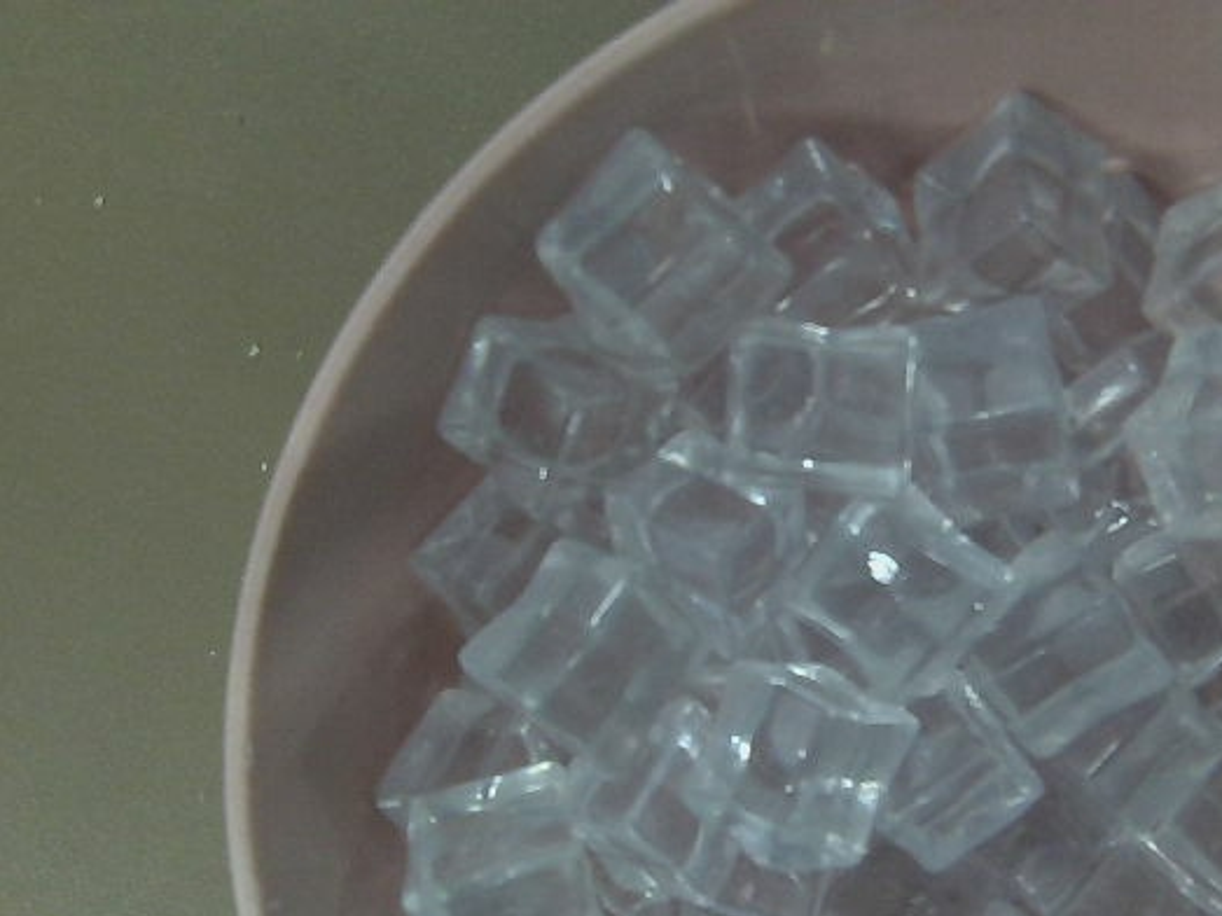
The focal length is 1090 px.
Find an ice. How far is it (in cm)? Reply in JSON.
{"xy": [660, 262], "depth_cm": 14.3}
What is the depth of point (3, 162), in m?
0.243
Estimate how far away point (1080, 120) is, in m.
0.151
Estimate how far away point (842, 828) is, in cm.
15.7
